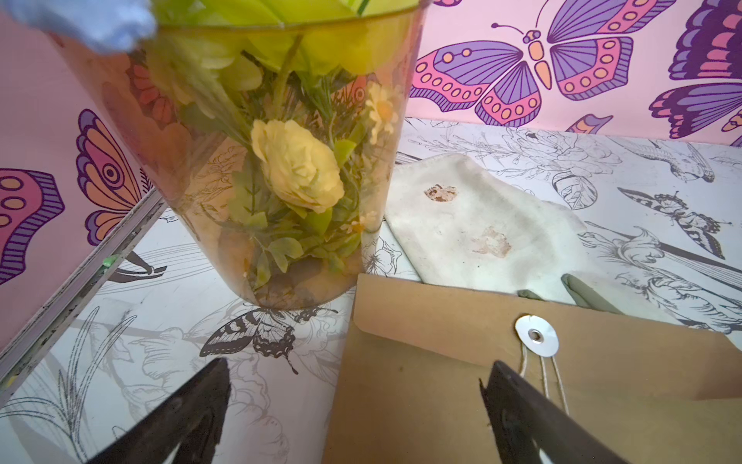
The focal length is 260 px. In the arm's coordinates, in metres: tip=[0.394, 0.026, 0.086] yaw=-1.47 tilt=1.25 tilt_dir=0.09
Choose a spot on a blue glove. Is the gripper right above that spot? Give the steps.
Blue glove: pixel (109, 24)
Where the gripper would land: (355, 416)
Gap right in the image ~ -0.048 m
Gap up in the image ~ 0.026 m
Image right, in the arm's axes = (cos(yaw), sin(yaw)) = (cos(-1.47), sin(-1.47)) = (0.101, -0.995)
Image up, in the arm's axes = (-sin(yaw), cos(yaw)) = (0.995, 0.101)
Move = gap right * image right + gap up * image up = -0.048 * (0.101, -0.995) + 0.026 * (0.995, 0.101) = (0.021, 0.050) m
New position = tip + move = (0.394, 0.026) + (0.021, 0.050) = (0.415, 0.076) m
Length of the move = sqrt(0.021**2 + 0.050**2) = 0.054 m
Lined up (within 0.02 m)? 0.054 >= 0.02, so no
